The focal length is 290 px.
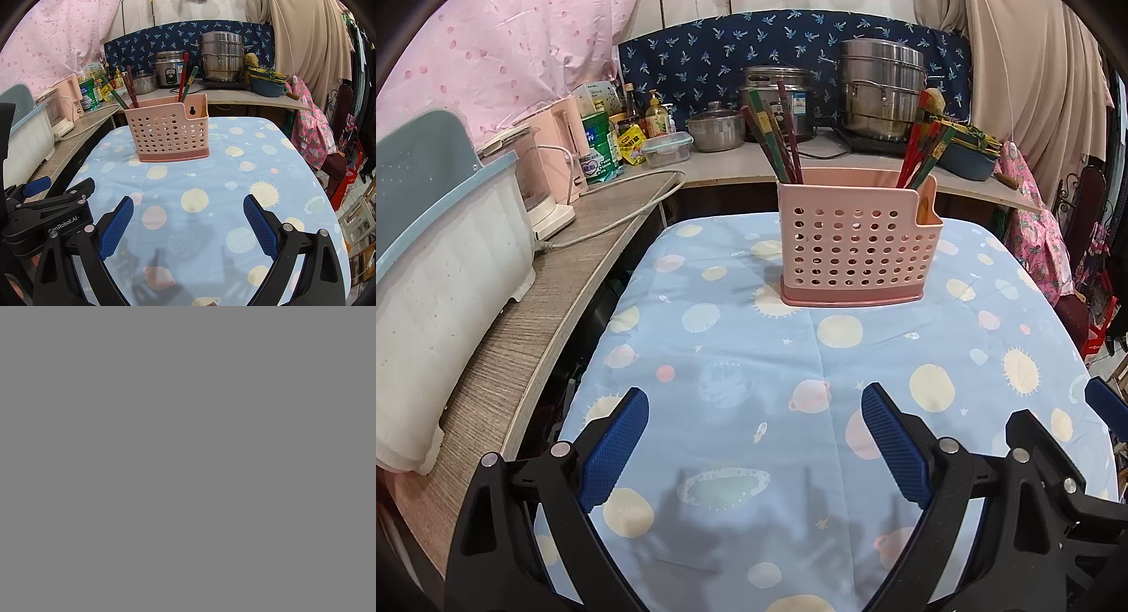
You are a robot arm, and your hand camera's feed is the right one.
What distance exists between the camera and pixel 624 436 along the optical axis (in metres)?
0.082

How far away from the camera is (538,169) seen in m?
0.414

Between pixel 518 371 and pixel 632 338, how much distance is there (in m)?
0.144

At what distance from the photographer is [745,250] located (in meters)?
0.432

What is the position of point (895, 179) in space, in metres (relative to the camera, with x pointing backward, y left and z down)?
(-0.282, -0.164, -0.145)

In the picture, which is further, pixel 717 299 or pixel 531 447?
pixel 531 447

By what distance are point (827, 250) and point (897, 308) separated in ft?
0.391

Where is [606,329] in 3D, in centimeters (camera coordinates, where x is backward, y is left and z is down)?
(-34.0, 18.9, 3.2)

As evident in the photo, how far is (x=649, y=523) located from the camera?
6.84 inches

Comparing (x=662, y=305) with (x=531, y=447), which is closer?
(x=662, y=305)

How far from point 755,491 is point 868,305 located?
0.238 m

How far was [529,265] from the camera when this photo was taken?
29.7 centimetres

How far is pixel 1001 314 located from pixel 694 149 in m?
0.917

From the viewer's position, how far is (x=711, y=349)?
301 mm

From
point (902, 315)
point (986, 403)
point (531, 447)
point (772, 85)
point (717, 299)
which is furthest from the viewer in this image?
point (772, 85)

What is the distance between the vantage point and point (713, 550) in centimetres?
15.8

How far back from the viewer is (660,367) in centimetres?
28.8

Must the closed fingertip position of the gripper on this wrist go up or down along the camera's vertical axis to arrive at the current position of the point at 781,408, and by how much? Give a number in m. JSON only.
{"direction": "down", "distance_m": 0.057}

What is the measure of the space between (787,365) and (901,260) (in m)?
0.171

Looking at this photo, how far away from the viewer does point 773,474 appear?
0.203 m

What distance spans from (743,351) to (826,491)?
161mm

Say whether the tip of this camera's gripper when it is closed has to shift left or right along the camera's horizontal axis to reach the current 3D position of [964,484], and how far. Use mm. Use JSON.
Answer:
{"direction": "right", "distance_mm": 51}

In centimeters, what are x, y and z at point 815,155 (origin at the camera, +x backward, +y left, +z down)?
(-69.1, -16.7, -40.1)

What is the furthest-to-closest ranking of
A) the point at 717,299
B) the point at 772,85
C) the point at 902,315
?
the point at 772,85, the point at 717,299, the point at 902,315

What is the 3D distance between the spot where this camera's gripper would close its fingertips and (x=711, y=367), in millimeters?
162

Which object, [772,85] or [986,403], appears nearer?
[986,403]

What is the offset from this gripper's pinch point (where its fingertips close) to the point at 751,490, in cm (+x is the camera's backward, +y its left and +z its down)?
(-6.4, 0.1, 11.1)
